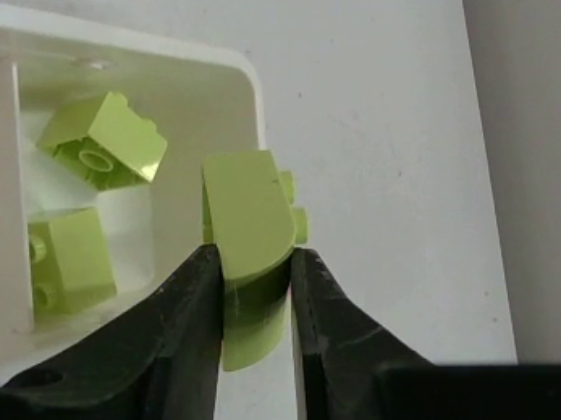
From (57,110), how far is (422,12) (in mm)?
362

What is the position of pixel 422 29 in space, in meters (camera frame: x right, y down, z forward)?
(0.115, -0.146, 0.506)

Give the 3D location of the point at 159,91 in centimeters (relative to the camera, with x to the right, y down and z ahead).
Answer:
(-4.7, -4.6, 24.5)

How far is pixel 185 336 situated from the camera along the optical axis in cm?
9.9

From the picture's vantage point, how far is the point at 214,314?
13.8cm

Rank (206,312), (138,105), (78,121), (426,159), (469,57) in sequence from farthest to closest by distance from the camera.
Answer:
(469,57), (426,159), (138,105), (78,121), (206,312)

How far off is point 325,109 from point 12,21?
24.5cm

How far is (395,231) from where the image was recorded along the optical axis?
0.449 m

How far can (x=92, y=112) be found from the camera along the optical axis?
0.221 metres

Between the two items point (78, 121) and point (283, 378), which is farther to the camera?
point (283, 378)

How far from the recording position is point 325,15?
39.8cm

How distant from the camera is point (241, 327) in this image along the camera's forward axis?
0.149 metres

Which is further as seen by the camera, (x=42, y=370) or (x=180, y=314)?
(x=180, y=314)

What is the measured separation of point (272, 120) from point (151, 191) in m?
0.101

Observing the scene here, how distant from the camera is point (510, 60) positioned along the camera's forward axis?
60.5 cm

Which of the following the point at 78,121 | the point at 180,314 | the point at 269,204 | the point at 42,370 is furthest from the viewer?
the point at 78,121

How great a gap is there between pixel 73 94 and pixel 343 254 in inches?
8.28

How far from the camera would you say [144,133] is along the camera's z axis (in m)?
0.232

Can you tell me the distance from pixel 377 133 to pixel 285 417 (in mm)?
201

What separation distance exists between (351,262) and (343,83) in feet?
0.380

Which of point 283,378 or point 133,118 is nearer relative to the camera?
point 133,118

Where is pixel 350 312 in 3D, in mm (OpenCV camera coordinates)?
(11, 16, 102)

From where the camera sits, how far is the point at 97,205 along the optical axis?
253mm
